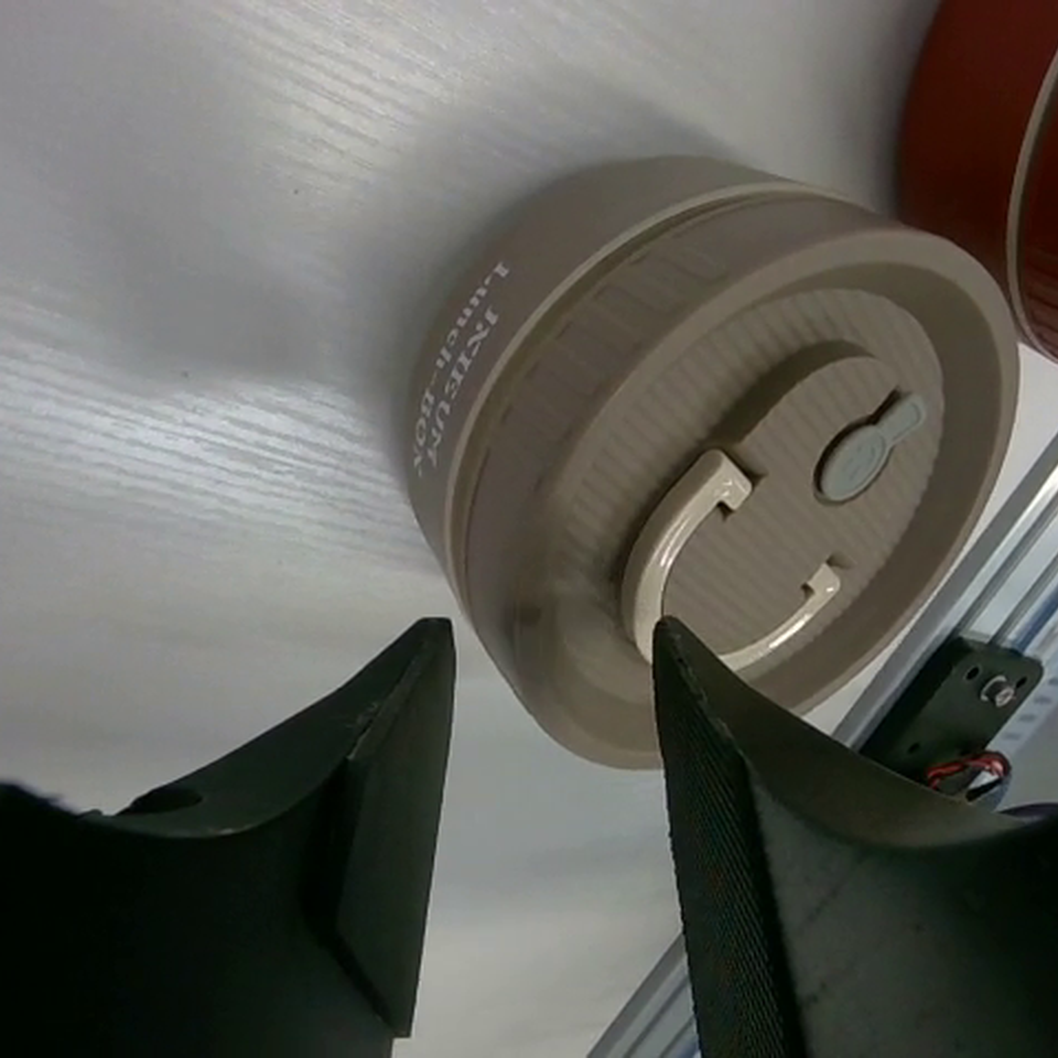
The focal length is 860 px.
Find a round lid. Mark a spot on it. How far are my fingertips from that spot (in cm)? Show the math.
Where the fingertips would meet: at (547, 641), depth ~ 14.9 cm
Round lid: at (715, 395), depth ~ 14.0 cm
Ahead = object depth - fingertip depth = 14.0 - 14.9 = -0.9 cm
Right of the fingertips ~ 2.7 cm
Down from the fingertips ~ -4.1 cm
Total distance = sqrt(ahead**2 + right**2 + down**2) = sqrt((-0.9)**2 + 2.7**2 + (-4.1)**2) = 5.0 cm
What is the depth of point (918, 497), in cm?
18.7
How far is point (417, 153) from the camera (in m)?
0.159
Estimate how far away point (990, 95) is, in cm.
17.0
